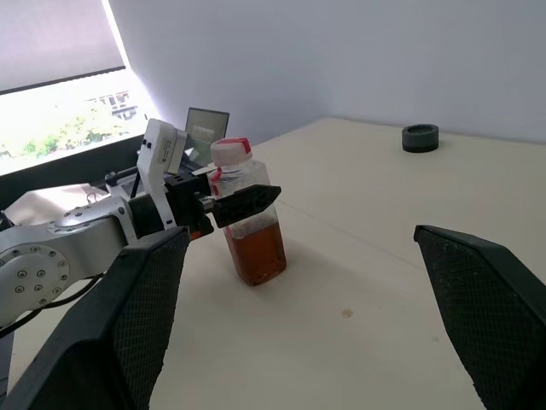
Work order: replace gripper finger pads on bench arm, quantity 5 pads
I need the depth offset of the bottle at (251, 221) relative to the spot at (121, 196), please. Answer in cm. 5.0 centimetres
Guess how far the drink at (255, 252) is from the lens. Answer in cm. 35.4 centimetres
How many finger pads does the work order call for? 5 pads
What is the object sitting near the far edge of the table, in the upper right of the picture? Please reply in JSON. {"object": "a short, round, black ring-like item, possibly a roll of tape"}
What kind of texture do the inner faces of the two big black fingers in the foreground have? They have a fine, mesh-like grid texture.
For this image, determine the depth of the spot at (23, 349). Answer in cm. 35.2 centimetres
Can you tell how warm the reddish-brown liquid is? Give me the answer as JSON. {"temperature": null, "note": "can't tell from a photo"}
